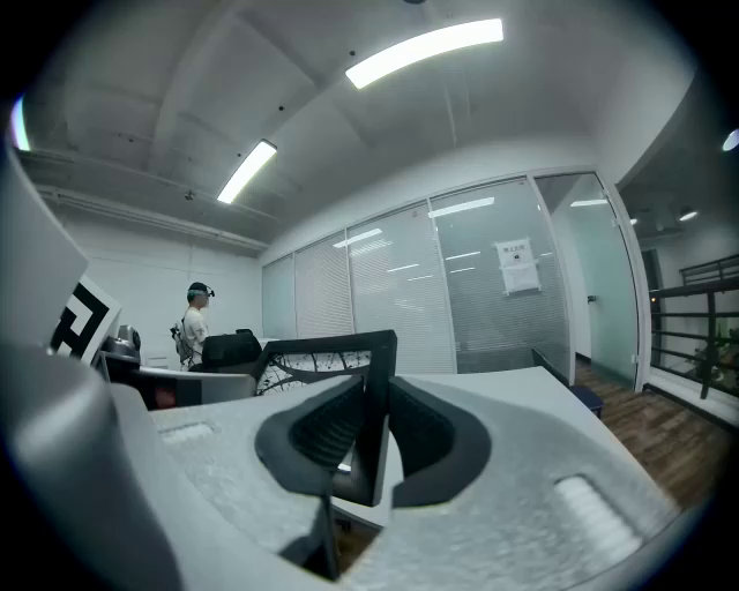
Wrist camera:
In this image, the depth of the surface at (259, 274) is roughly 3.49 meters.
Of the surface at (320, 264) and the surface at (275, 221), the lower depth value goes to the surface at (320, 264).
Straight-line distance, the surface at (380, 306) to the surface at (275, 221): 3.14 meters.
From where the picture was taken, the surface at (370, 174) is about 2.33 meters away.
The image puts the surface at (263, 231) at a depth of 3.64 meters.
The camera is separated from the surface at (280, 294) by 3.03 meters.
